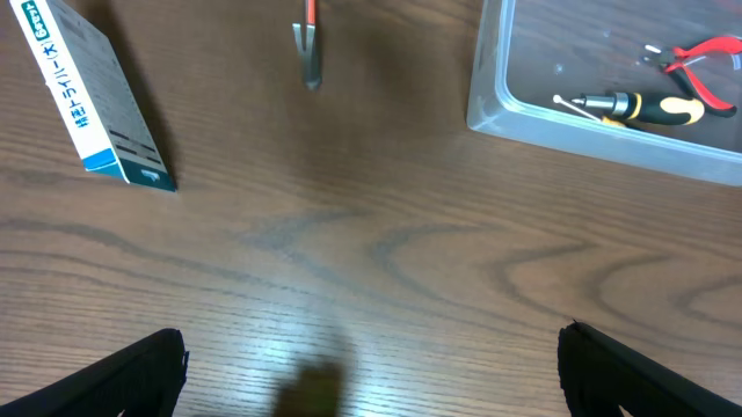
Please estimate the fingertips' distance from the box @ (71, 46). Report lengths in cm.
29.7 cm
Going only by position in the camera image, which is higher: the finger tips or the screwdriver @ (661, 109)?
the screwdriver @ (661, 109)
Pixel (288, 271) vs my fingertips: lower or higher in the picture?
higher
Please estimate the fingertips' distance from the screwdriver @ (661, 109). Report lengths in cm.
39.2 cm
